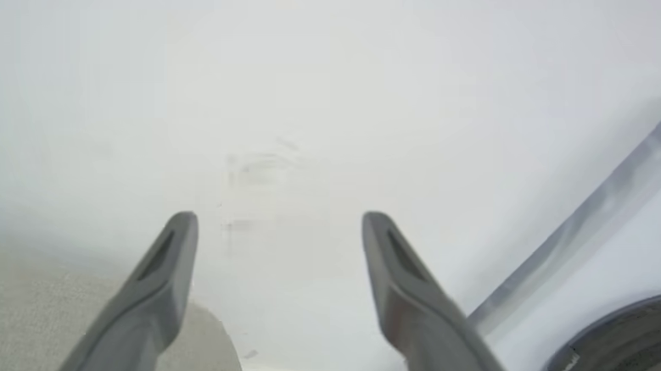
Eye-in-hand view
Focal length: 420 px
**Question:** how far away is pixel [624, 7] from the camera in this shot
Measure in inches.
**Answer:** approx. 23.3 in

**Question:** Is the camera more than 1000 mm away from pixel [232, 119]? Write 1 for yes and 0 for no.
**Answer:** 0

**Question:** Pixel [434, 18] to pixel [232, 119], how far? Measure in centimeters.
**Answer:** approx. 27.0 cm

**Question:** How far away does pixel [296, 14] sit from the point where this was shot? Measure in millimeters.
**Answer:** approx. 478 mm

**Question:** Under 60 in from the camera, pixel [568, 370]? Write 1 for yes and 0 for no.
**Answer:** 1

